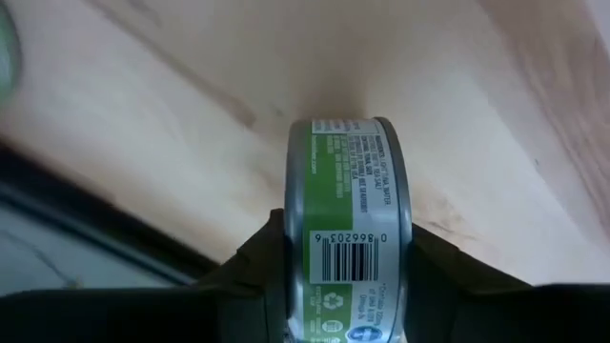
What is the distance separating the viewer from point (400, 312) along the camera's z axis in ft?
0.278

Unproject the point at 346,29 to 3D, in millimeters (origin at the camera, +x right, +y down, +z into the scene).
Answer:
(15, -58, 123)

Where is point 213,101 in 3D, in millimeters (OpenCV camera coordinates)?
(-44, -34, 141)

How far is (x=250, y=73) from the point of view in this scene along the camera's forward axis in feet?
0.438

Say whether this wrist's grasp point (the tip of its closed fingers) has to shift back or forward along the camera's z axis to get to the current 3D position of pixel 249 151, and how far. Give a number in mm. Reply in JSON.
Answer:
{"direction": "forward", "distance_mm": 48}

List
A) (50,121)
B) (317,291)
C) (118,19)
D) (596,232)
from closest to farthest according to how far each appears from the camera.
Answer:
(317,291), (118,19), (50,121), (596,232)

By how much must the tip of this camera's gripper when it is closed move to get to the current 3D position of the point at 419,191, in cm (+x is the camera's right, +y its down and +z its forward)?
(5.3, -1.0, 6.3)

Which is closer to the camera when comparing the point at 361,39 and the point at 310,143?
the point at 310,143

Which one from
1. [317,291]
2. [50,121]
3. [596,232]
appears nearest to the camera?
[317,291]

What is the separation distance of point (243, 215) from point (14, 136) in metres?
0.119

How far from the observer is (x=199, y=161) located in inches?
6.33

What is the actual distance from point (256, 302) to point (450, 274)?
0.127 ft

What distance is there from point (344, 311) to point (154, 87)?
0.398 feet

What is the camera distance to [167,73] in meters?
0.133

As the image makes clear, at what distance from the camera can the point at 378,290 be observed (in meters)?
0.083

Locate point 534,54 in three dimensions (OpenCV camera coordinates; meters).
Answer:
(0.096, -0.051, 0.129)

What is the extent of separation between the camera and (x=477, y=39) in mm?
125

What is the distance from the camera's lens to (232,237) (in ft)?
0.638

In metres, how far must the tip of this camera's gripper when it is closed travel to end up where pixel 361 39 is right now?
0.077

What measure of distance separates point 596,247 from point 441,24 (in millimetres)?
192

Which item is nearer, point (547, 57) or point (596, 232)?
point (547, 57)

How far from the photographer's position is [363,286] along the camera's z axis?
3.25 inches

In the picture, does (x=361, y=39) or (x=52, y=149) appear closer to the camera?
(x=361, y=39)

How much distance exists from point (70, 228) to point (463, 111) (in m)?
0.216

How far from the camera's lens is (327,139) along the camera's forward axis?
0.098m

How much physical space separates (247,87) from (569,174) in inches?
6.97

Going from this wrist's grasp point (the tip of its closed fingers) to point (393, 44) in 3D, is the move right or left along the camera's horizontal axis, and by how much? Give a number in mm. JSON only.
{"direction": "right", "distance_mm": 25}
